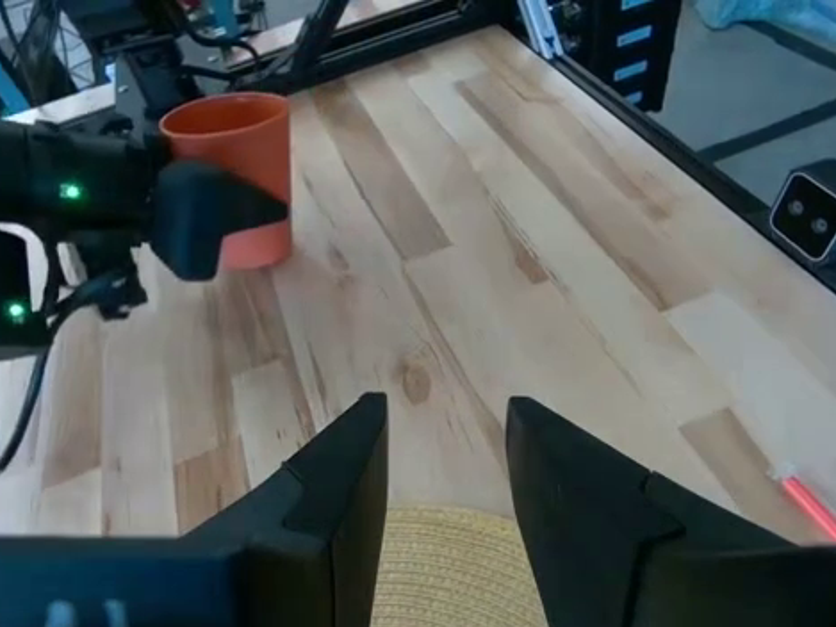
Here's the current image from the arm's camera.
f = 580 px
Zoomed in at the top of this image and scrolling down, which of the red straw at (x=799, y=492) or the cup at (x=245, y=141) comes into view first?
The cup
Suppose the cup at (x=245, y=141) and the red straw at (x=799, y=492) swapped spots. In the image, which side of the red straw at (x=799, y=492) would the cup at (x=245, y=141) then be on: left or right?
Right
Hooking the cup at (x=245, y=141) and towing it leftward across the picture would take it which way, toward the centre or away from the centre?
Away from the centre
